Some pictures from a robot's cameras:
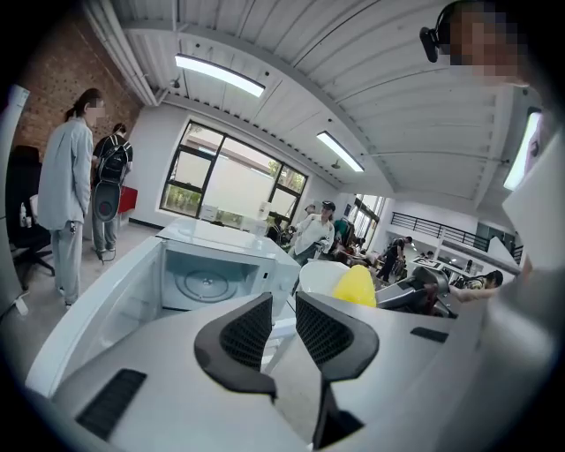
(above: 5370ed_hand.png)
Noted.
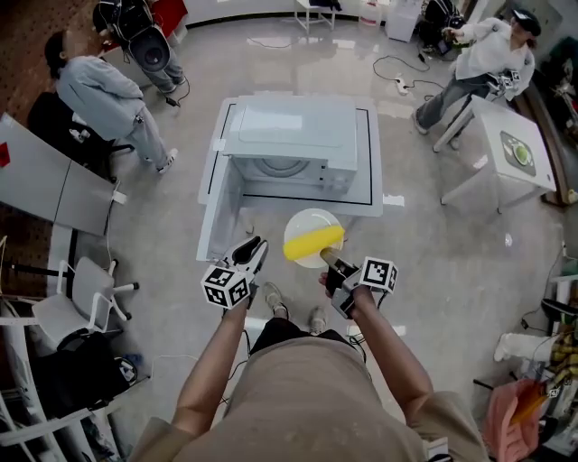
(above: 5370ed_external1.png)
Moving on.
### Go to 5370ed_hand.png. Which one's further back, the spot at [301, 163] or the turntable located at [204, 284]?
spot at [301, 163]

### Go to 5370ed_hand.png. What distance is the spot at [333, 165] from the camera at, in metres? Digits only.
2.51

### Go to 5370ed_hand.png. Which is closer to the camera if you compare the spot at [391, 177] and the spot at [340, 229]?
spot at [391, 177]

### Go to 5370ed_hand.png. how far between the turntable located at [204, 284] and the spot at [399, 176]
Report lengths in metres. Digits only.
3.60

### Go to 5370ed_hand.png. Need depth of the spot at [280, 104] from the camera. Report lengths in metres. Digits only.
1.74

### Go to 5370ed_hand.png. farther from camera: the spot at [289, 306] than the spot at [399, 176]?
no

